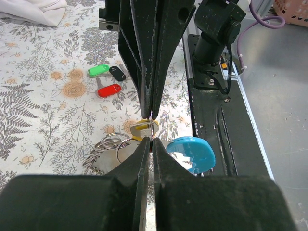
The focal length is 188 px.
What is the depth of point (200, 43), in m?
0.420
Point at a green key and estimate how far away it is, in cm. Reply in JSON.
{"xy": [98, 70], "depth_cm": 39.9}
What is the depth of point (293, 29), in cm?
62.2
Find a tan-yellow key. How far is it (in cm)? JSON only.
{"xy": [140, 128], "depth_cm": 16.6}
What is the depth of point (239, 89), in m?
0.424
